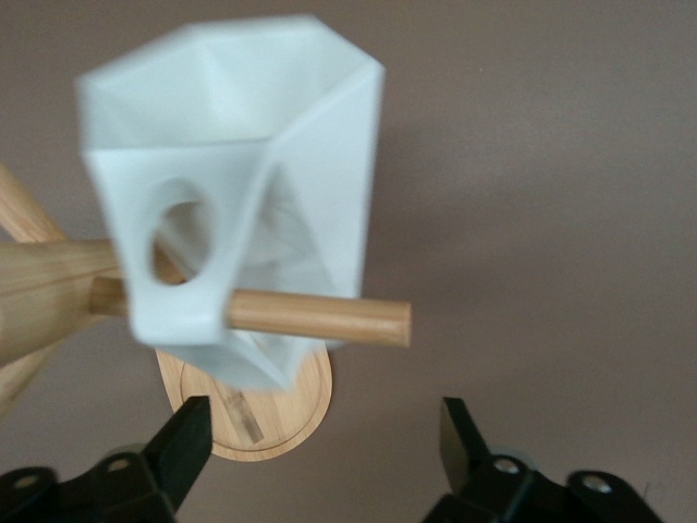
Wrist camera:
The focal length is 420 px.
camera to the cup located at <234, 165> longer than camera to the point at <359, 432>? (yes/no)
no
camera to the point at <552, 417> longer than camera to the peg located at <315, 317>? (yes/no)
yes
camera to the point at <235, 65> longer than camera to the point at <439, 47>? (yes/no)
no
